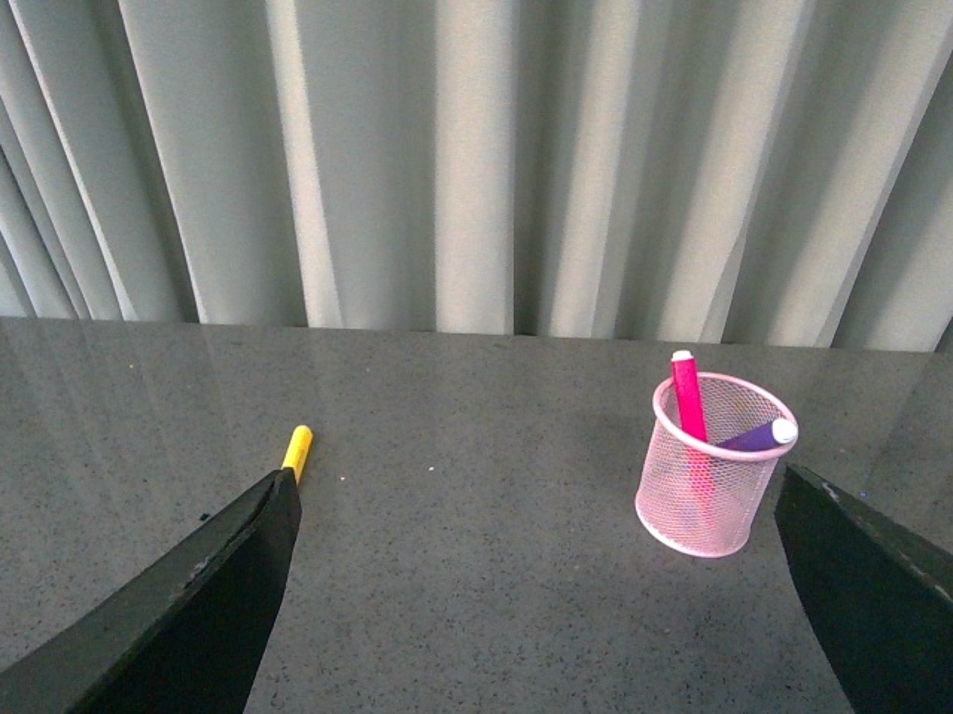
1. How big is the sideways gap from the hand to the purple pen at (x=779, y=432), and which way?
Roughly 0.182 metres right for the purple pen at (x=779, y=432).
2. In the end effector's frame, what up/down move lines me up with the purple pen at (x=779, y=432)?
The up/down move of the end effector in its own frame that lines it up with the purple pen at (x=779, y=432) is 0.152 metres down.
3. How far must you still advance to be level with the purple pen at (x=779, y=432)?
0.223 metres.
